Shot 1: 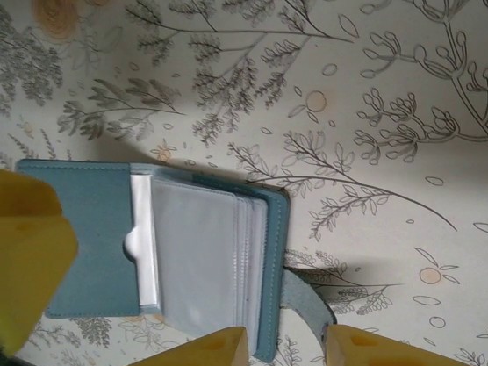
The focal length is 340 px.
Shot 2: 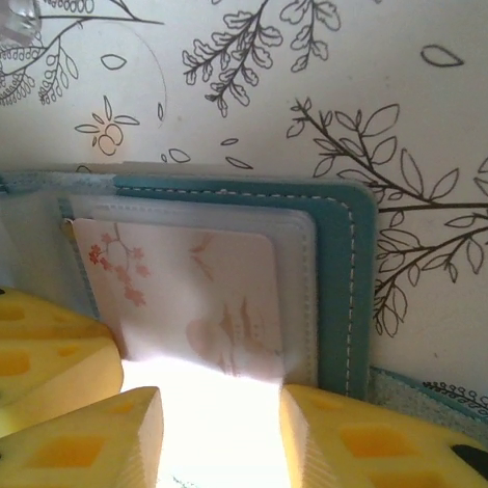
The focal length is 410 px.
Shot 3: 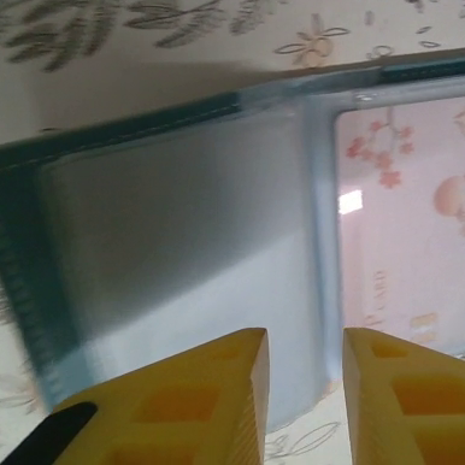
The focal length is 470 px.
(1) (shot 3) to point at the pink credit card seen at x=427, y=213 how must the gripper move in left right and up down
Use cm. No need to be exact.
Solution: In the wrist camera view, aligning the jaws with the pink credit card seen at x=427, y=213 takes a move of 4 cm to the right and 0 cm up.
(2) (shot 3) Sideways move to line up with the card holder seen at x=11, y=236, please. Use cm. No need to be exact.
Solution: Lining my fingers up with the card holder seen at x=11, y=236 takes a sideways move of 7 cm to the left.
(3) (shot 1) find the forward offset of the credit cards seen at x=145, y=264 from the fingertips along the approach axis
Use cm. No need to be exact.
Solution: For the fingertips to be even with the credit cards seen at x=145, y=264, the arm must advance 11 cm.
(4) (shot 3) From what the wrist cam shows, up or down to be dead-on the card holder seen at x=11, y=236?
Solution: To face the card holder seen at x=11, y=236 head-on, the arm should shift in its camera frame up.
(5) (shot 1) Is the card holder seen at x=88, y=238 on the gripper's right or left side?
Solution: In the photo, the card holder seen at x=88, y=238 is found to the left of the gripper.
